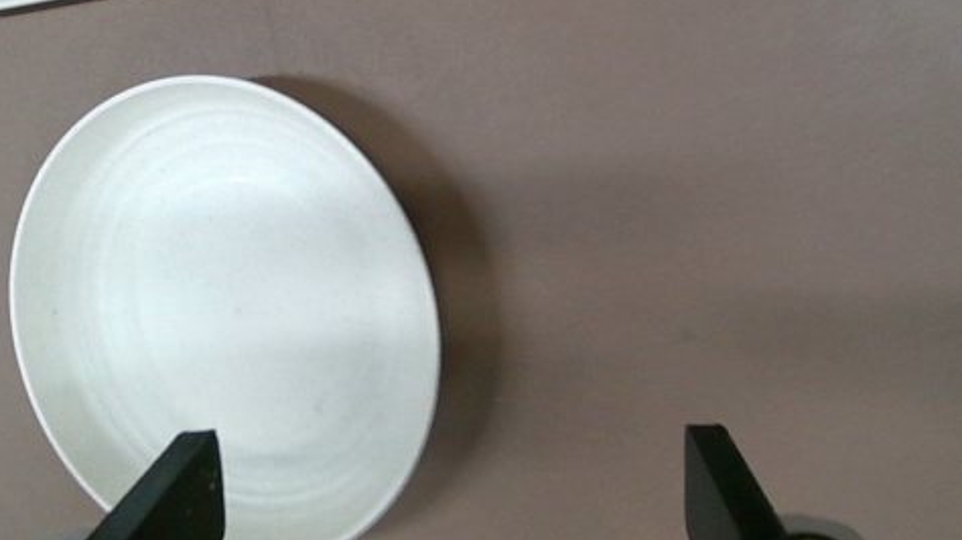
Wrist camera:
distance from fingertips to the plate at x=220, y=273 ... 20 cm
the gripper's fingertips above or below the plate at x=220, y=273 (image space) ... below
